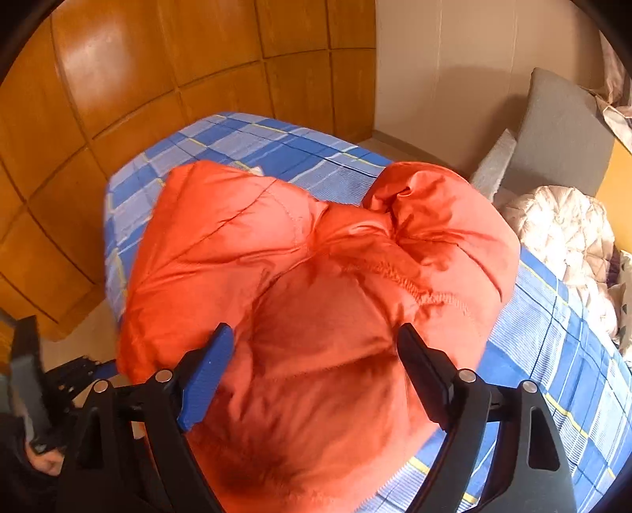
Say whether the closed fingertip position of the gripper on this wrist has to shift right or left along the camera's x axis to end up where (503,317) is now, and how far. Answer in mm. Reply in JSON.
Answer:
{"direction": "right", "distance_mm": 237}

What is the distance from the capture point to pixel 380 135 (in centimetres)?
145.1

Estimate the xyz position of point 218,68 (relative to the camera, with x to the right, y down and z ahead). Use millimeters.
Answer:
(-380, -758, 666)

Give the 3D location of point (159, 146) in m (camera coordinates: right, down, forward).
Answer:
(-0.547, -0.407, 0.658)

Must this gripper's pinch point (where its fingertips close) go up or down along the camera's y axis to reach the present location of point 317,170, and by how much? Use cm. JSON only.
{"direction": "up", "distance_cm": 20.8}

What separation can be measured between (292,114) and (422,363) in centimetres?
123.9

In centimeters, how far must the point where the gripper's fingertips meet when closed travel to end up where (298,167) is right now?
38.5

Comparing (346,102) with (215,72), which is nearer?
(215,72)

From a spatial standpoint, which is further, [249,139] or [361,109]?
[361,109]

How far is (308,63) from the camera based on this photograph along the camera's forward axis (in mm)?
881

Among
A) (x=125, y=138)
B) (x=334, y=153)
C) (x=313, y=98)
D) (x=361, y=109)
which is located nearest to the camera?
(x=334, y=153)

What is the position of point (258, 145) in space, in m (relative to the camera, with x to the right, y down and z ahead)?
(-0.138, -0.282, 0.527)

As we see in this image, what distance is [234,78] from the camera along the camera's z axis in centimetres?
74.2

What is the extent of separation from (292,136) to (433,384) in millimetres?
590

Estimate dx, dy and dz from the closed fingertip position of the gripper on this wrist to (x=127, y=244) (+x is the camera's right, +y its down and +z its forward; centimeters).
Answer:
(-37.2, -7.4, 24.9)

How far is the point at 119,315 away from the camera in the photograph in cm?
28.8

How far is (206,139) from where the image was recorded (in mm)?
614

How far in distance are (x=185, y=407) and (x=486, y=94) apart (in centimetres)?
139.9

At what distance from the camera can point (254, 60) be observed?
730 mm

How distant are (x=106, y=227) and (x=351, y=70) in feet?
4.444

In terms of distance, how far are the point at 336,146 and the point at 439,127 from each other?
3.364ft

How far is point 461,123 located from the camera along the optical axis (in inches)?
38.16

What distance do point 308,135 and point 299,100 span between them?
0.686 m

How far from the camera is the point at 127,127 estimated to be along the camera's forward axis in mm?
577

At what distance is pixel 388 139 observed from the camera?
56.04 inches

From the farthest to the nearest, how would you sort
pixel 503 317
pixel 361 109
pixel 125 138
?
pixel 361 109
pixel 125 138
pixel 503 317
